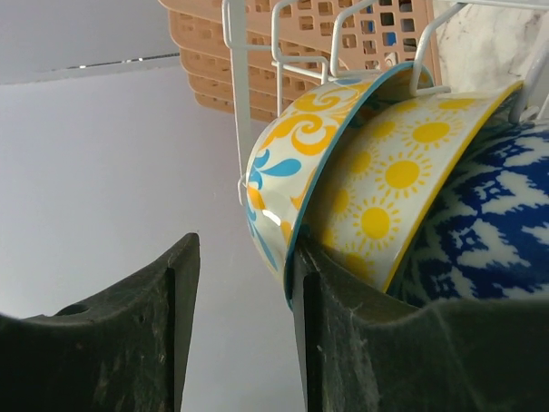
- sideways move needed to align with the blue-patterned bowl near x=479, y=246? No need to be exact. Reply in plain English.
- The off-center distance of the blue-patterned bowl near x=479, y=246 from the gripper centerline is 7 cm right.
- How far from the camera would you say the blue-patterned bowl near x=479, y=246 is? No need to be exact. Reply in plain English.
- The blue-patterned bowl near x=479, y=246 is at a depth of 10 cm.
